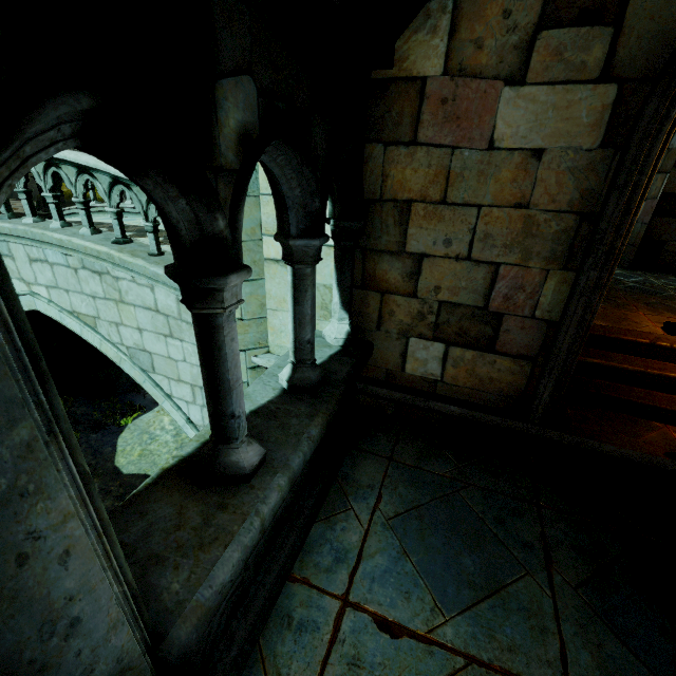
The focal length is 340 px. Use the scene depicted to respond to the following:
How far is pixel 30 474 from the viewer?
66 cm

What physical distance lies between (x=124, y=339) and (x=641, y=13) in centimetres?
715

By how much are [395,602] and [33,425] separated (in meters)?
2.55

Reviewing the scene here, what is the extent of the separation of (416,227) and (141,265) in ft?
12.8

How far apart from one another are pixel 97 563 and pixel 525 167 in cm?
341

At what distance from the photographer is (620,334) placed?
13.0ft

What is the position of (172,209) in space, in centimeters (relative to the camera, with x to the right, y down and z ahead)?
(-63, -49, 128)

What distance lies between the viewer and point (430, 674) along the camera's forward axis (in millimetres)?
2004

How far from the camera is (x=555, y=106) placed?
250cm

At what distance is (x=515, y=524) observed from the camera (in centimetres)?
288

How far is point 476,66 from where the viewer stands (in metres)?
2.56

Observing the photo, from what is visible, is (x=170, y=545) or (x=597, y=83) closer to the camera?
(x=170, y=545)

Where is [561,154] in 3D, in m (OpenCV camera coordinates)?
(1.72, -1.41, 2.60)

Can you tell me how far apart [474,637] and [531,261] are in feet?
9.30

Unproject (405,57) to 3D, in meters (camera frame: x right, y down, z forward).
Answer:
(0.54, -2.24, 2.70)

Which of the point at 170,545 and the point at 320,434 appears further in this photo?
the point at 320,434

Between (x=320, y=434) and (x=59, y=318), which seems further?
(x=59, y=318)

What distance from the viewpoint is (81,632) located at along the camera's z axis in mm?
844

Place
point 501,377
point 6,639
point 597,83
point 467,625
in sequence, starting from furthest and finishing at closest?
point 501,377 > point 597,83 > point 467,625 > point 6,639

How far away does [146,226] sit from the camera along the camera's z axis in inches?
194

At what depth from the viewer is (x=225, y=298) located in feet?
5.05

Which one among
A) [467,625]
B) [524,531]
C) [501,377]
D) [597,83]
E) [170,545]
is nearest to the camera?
[170,545]

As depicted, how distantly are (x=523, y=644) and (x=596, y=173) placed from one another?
332 cm
